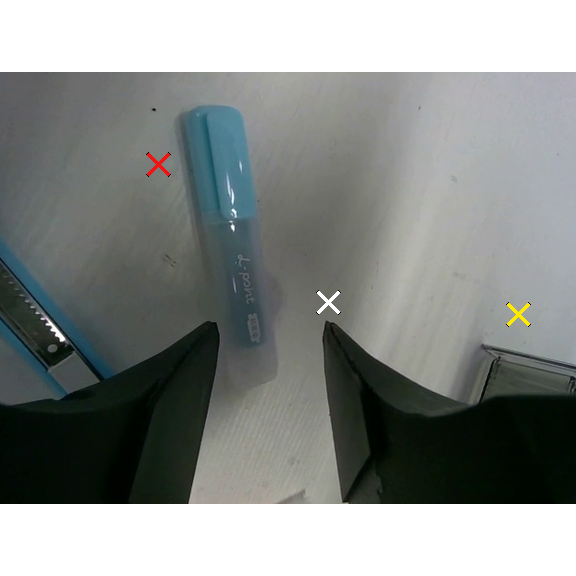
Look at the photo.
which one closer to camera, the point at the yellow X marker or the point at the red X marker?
the point at the red X marker
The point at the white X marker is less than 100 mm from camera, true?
no
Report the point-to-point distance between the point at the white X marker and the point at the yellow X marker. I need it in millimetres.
198 mm
